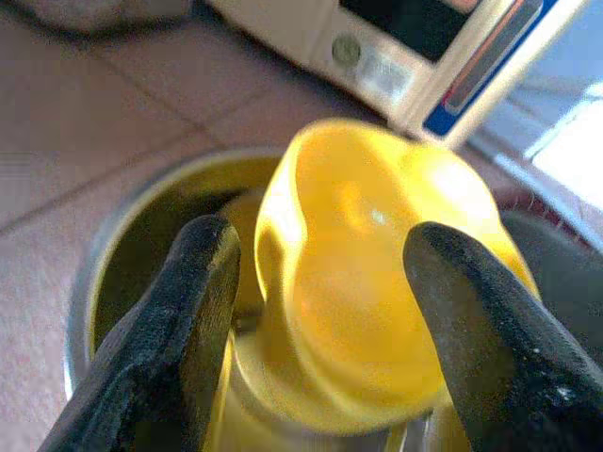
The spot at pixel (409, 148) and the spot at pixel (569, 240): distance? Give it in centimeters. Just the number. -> 25.4
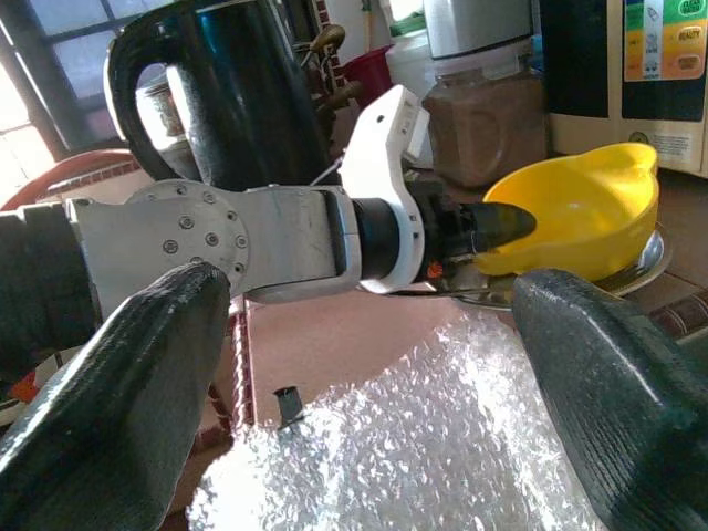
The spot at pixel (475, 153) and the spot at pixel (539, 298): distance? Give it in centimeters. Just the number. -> 43.5
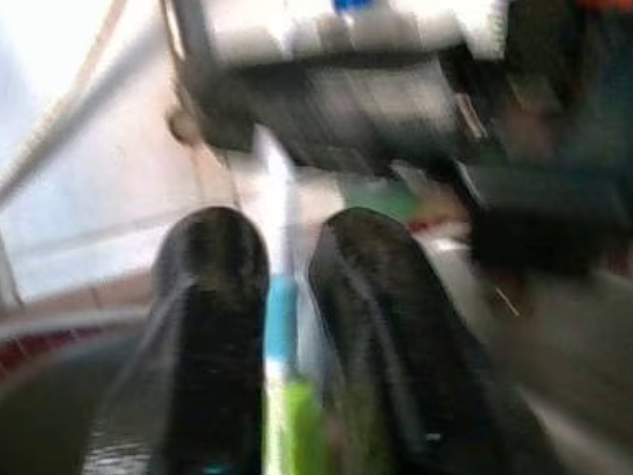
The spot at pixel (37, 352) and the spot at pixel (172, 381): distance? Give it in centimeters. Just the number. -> 41.9
